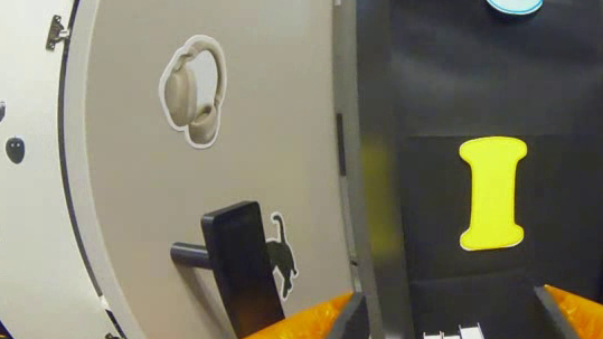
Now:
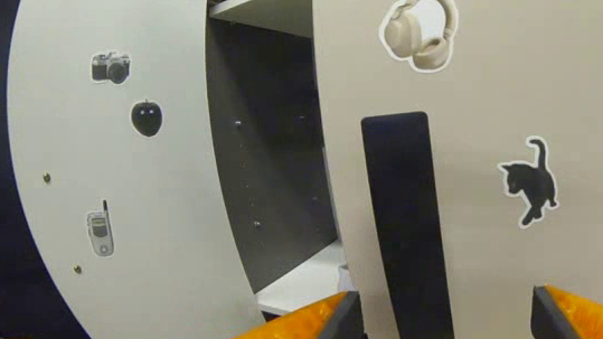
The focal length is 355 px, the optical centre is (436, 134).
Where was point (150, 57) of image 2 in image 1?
[19, 102]
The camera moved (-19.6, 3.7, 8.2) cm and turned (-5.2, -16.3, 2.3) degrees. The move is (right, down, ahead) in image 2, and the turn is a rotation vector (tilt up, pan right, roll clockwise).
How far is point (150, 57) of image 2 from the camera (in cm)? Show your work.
Same point in image 1: (19, 102)
Lens distortion: too large to triangulate
Depth ≈ 27.3 cm
